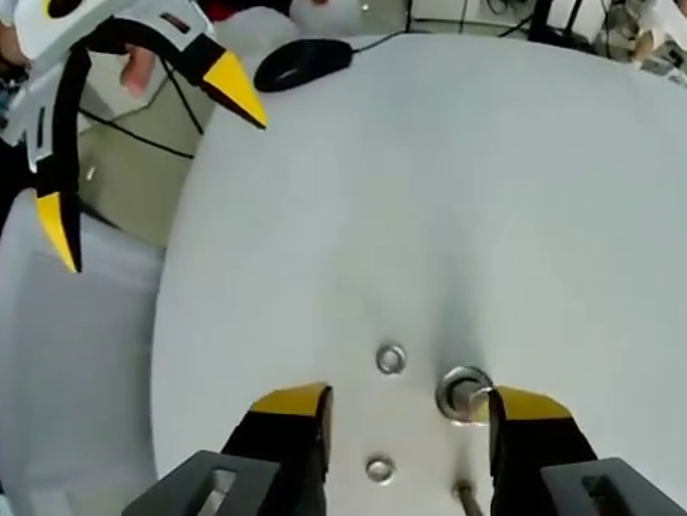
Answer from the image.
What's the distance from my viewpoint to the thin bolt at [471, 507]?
12.7 centimeters

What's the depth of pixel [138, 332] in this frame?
25.1 centimeters

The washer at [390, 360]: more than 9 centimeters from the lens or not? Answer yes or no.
yes

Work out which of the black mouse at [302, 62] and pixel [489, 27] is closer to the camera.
the black mouse at [302, 62]

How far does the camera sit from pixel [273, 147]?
28.1 centimeters

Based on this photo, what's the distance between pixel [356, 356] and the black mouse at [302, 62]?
28.2 centimeters

